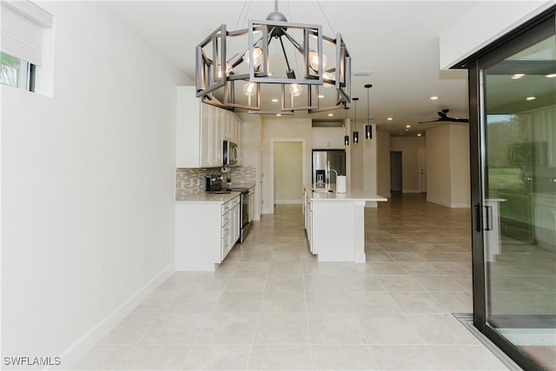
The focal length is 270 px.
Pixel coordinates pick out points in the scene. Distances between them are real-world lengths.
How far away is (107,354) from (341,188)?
349cm

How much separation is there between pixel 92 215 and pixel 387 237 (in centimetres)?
458

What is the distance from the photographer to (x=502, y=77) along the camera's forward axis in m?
1.91

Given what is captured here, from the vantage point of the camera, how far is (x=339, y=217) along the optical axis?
3.72 meters

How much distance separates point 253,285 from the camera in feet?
9.57

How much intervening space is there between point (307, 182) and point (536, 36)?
240 inches

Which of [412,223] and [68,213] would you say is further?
[412,223]

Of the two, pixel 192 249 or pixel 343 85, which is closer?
pixel 343 85

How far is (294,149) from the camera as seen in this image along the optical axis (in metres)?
9.84

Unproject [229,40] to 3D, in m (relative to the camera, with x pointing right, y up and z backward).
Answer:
(-0.49, 1.47, -2.71)

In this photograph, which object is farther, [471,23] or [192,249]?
[192,249]

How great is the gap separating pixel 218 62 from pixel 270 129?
20.7 ft

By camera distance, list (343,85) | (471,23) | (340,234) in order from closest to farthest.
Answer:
(343,85)
(471,23)
(340,234)

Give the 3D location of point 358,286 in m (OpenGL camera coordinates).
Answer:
(0.87, -1.09, -2.89)

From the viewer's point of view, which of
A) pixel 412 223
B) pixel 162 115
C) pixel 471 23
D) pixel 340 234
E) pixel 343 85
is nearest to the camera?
pixel 343 85

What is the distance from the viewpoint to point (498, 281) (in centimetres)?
202

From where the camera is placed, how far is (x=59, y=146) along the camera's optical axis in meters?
1.66

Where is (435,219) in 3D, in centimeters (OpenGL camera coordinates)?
(386, -83, -657)

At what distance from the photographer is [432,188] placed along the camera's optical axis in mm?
9547

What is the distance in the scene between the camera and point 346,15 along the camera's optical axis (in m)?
2.25

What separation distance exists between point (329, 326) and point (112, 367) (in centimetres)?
151

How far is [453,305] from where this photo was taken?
2457 millimetres

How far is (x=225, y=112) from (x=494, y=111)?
12.1 feet
